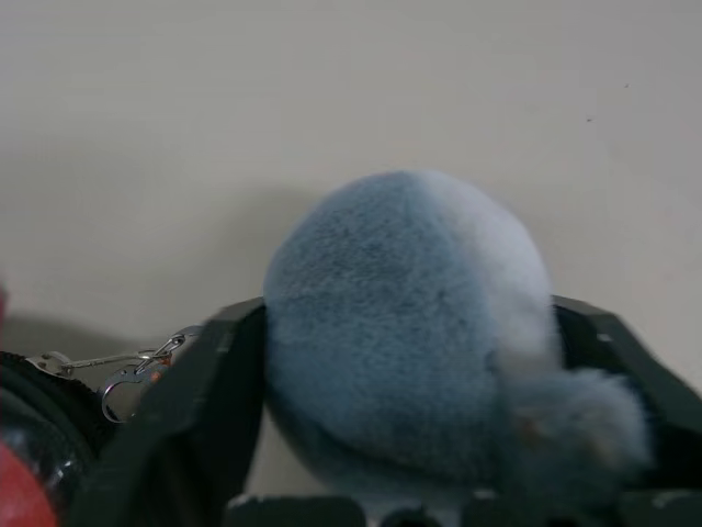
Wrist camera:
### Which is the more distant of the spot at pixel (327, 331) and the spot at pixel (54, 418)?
the spot at pixel (54, 418)

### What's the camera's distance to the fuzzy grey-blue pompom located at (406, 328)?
about 7.4 centimetres

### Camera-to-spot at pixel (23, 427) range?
about 10.1 centimetres

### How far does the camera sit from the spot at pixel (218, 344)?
about 7.4 centimetres

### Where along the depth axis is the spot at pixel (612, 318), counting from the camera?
about 7.7 centimetres

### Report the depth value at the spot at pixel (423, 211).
about 8.2 centimetres

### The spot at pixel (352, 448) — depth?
about 7.7 centimetres

